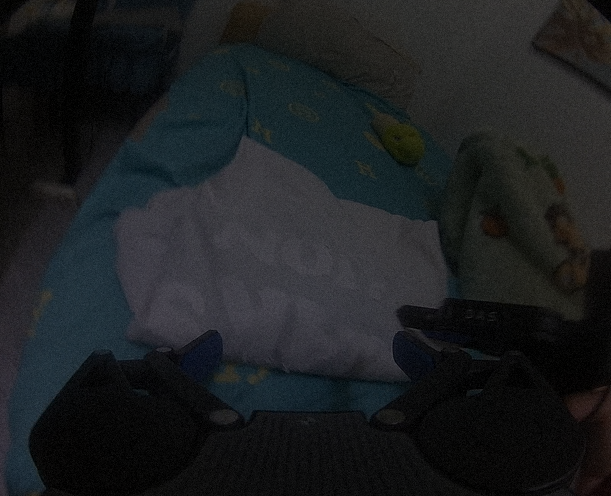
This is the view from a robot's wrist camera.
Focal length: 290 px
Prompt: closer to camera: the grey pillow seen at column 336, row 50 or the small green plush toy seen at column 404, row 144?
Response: small green plush toy

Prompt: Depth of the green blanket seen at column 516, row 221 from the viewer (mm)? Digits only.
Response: 355

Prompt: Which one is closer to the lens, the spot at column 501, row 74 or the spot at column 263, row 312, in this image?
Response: spot at column 263, row 312

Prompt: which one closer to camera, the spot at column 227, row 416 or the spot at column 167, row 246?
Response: spot at column 227, row 416

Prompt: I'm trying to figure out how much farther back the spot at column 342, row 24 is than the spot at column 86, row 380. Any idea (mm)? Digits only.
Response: 735

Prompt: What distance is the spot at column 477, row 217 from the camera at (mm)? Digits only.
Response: 428

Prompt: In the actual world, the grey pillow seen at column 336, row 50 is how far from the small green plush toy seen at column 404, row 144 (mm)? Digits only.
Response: 548

